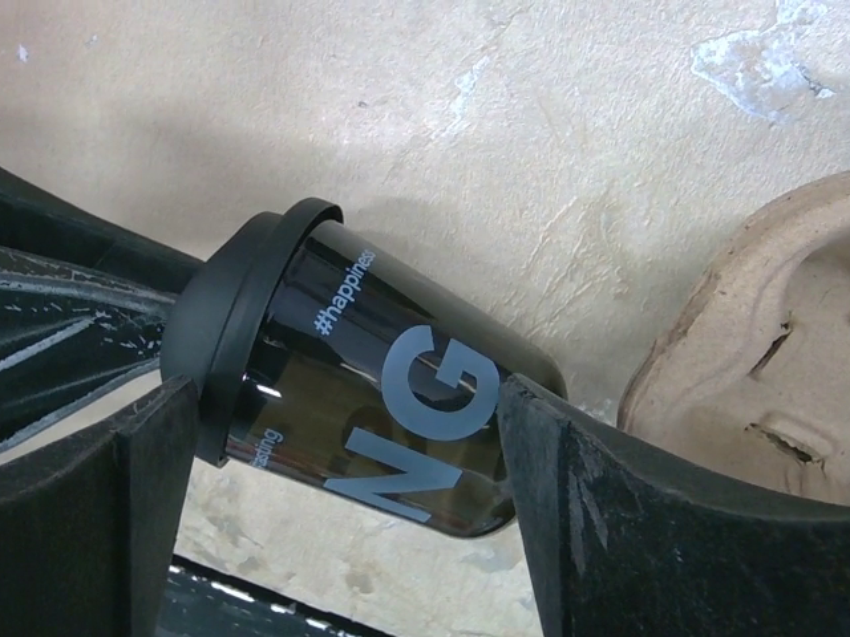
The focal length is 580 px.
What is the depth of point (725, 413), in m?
0.173
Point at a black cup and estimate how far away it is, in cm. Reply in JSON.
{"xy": [345, 364], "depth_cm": 14.5}
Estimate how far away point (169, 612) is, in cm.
30.5
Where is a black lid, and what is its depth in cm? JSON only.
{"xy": [217, 317], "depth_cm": 14.2}
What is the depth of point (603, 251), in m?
0.189
